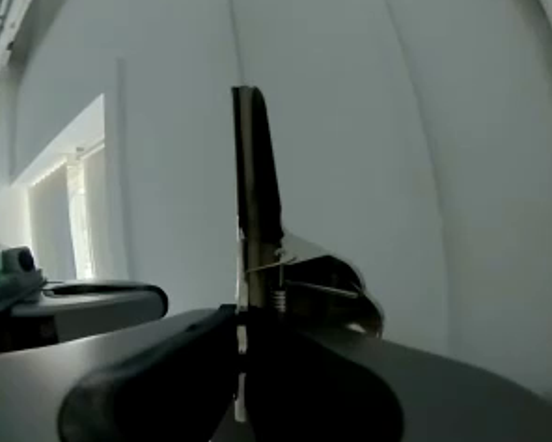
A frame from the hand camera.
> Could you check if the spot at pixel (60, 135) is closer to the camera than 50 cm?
No.
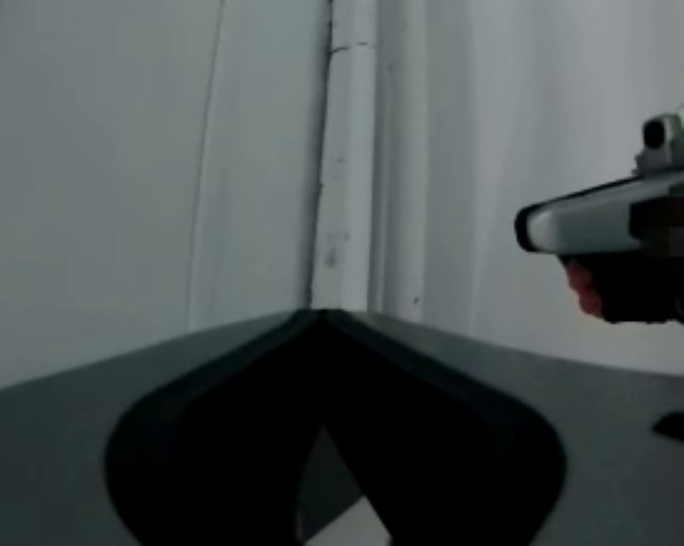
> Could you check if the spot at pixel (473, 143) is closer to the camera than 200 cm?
Yes.
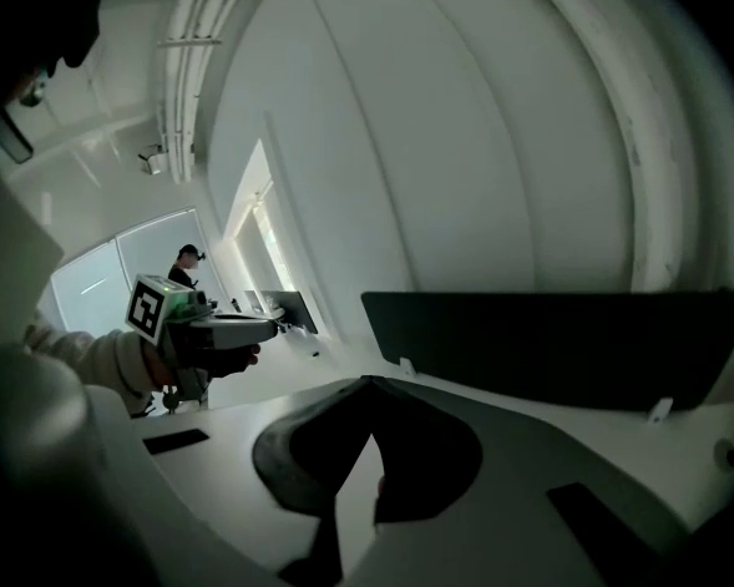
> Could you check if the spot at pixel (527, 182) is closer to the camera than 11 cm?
No.
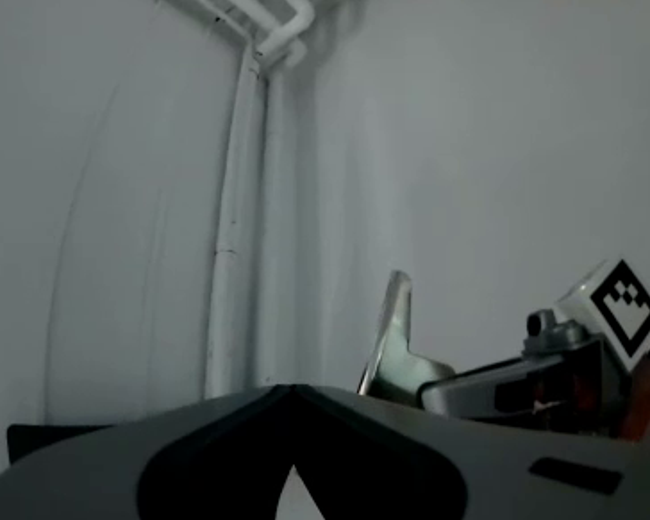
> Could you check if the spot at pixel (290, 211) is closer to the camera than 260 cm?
Yes.
